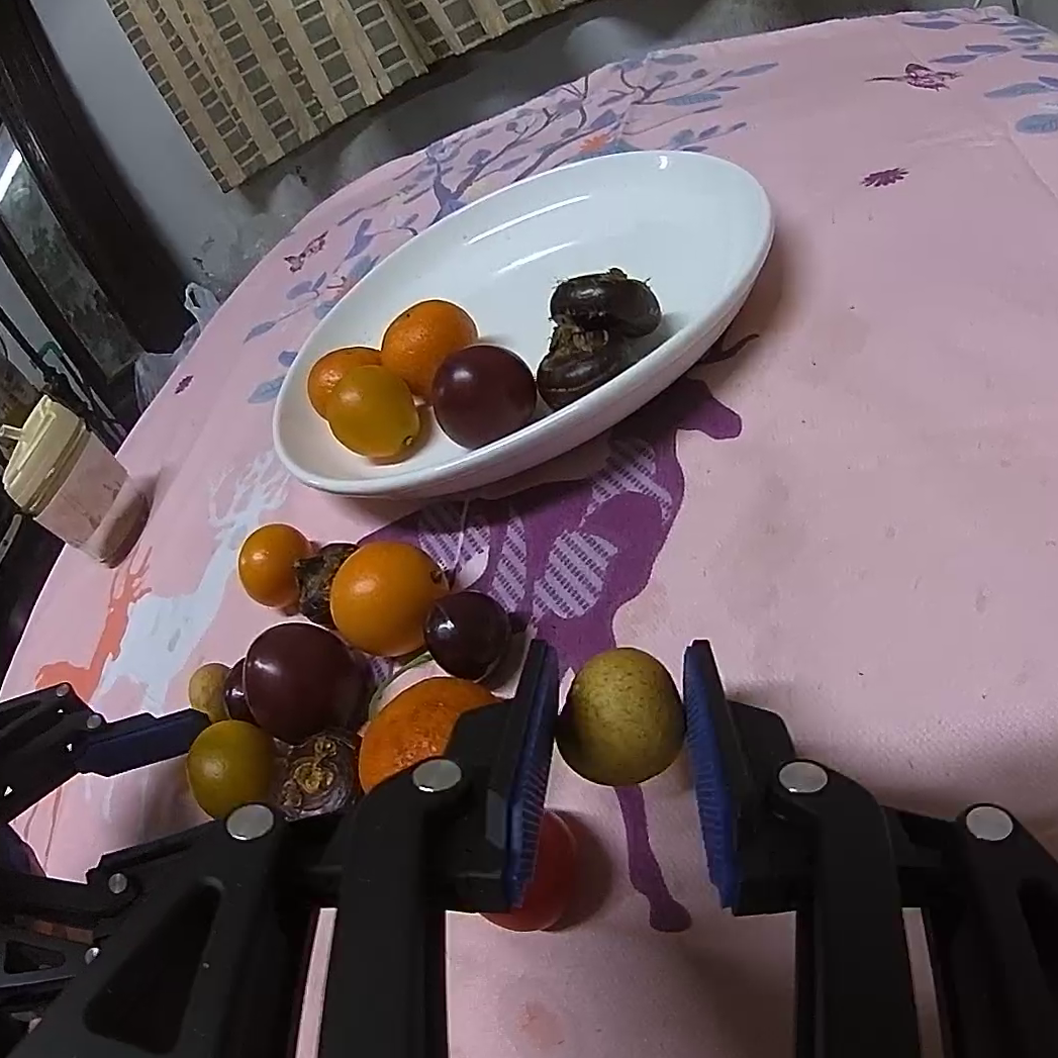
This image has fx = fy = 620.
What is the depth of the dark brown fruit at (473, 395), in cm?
22.2
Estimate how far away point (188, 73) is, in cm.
85.0
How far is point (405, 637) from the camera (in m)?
0.180
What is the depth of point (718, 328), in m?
0.208
